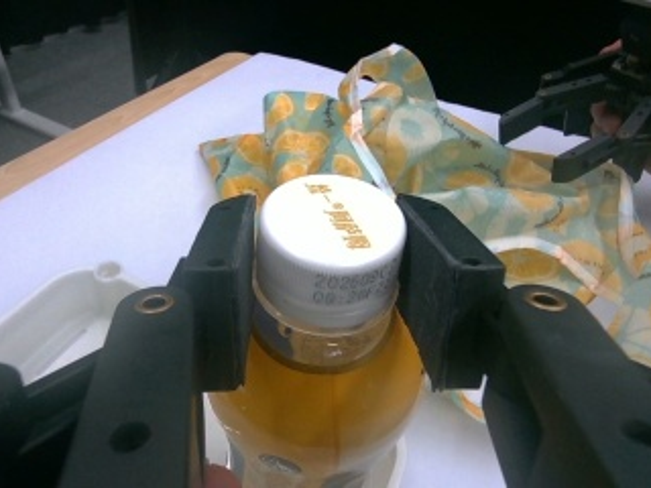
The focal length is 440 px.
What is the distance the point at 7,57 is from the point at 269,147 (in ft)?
7.159

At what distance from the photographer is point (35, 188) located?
1.123 ft

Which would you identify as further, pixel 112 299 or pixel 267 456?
pixel 112 299

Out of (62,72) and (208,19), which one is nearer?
(208,19)

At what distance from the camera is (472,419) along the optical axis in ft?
0.842

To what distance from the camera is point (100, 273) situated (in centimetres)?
24.4

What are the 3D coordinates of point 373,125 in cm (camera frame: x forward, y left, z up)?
(31.8, -3.4, 8.5)

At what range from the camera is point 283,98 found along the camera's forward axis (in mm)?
337

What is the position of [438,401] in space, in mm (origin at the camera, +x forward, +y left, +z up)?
(261, -65, -92)

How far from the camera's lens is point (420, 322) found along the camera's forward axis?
91 mm

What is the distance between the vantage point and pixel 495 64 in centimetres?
102.4

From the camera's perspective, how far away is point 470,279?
0.249 feet

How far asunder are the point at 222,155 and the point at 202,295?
306 mm

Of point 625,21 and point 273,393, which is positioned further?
point 625,21

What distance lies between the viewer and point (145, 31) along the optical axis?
1325 mm

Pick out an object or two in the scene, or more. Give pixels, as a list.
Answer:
- white cap [328,238]

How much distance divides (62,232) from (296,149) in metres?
0.183

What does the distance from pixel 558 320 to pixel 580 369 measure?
11mm
